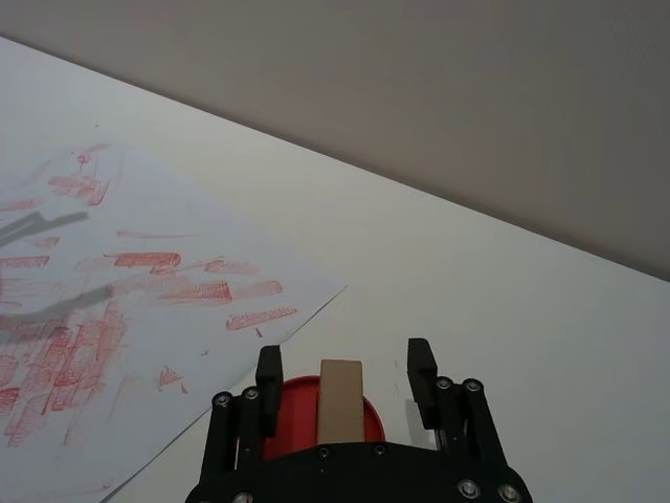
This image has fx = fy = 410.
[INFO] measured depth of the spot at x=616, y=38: 243mm
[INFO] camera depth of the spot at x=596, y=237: 321mm
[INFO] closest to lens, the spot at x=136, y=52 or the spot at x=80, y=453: the spot at x=80, y=453
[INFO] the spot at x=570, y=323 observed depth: 267mm
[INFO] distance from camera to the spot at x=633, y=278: 295mm
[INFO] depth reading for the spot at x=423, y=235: 326mm
